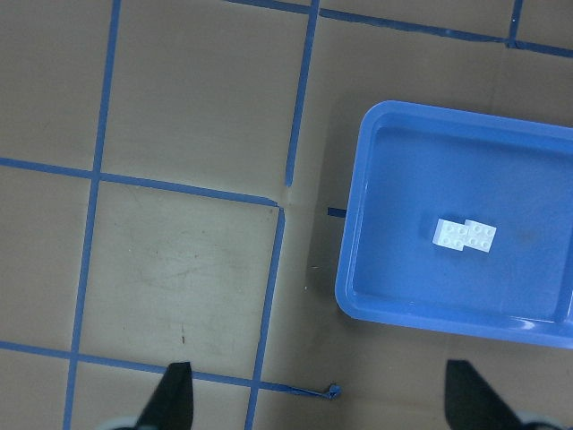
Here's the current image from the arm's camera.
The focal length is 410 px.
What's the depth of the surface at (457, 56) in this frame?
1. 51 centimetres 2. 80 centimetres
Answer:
1. 51 centimetres
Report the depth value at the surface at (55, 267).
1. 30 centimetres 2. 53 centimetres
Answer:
2. 53 centimetres
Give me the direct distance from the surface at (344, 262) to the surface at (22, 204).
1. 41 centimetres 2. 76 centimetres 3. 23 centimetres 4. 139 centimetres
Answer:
1. 41 centimetres
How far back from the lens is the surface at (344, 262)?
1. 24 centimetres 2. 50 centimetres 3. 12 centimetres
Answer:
2. 50 centimetres
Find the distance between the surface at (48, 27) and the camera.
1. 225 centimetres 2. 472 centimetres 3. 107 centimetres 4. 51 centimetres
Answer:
4. 51 centimetres
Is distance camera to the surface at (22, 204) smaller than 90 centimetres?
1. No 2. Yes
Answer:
2. Yes
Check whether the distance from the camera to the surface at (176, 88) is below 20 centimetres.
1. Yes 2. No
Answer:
2. No
